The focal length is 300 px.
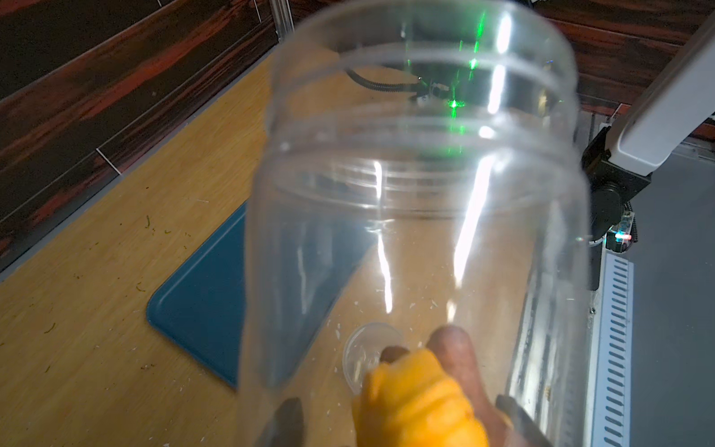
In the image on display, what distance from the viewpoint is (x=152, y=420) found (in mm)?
364

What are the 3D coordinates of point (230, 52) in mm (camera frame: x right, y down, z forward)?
(-277, -353, 735)

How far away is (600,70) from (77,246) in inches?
37.41

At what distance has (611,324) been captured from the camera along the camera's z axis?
367 millimetres

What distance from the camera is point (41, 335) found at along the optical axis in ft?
1.423

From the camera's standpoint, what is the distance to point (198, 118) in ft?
2.190

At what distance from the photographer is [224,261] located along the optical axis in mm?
473

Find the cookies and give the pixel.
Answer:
(422, 428)

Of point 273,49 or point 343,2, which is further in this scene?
point 273,49

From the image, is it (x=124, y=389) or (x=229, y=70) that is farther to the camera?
(x=229, y=70)

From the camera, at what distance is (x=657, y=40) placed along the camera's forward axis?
0.487m

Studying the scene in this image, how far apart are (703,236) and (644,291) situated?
166mm

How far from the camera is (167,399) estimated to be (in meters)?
0.374

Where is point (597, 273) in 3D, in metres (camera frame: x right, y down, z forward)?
(0.340, 0.066, 0.387)

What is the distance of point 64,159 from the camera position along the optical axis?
0.526m

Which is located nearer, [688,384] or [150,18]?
[688,384]

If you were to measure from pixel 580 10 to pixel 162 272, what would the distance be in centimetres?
80.1

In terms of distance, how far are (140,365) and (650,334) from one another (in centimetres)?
66.2
